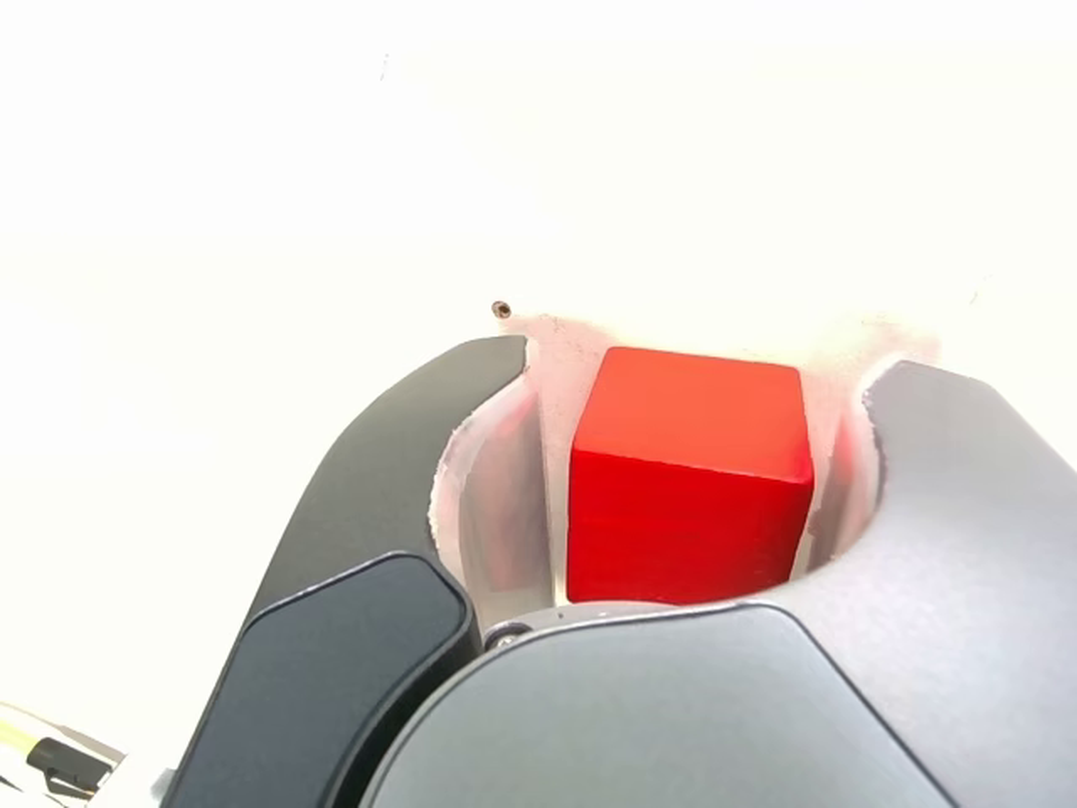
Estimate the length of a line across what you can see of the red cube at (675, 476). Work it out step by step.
Actual size ≈ 3.9 cm
Endpoints: (569, 473), (813, 481)
Size in pixels = √((813 - 569)² + (481 - 473)²) = 244 px
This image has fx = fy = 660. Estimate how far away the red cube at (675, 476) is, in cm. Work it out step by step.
Distance = focal length × actual size / size in pixels = 660 × 3.9 / 244 = 10.5 cm
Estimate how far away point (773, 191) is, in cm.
11.9
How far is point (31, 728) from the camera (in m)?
0.34
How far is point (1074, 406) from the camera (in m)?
0.12
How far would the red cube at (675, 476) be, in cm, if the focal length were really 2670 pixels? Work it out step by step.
Distance = focal length × actual size / size in pixels = 2670 × 3.9 / 244 = 42.7 cm
